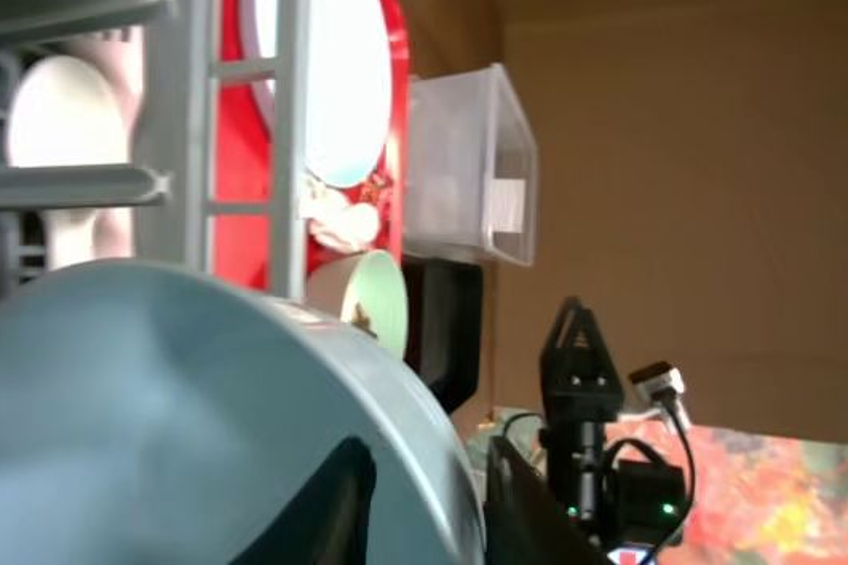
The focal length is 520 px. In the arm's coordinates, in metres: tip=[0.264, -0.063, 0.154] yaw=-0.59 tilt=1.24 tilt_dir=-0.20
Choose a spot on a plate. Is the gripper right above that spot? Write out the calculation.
Plate: pixel (157, 422)
Where the gripper would land: (30, 391)
Gap right in the picture ≈ 0.023 m
Gap up in the picture ≈ -0.013 m
Picture right, in the arm's axes = (cos(yaw), sin(yaw)) = (cos(-0.59), sin(-0.59)) = (0.831, -0.556)
Picture up, in the arm's axes = (-sin(yaw), cos(yaw)) = (0.556, 0.831)
Move = gap right × picture right + gap up × picture up = 0.023 × (0.831, -0.556) + (-0.013) × (0.556, 0.831) = (0.012, -0.024) m
New position = tip + move = (0.264, -0.063) + (0.012, -0.024) = (0.276, -0.087) m
Distance to move = √(0.012² + (-0.024)²) = 0.027 m
Lined up (within 0.02 m)? 0.027 ≥ 0.02, so no
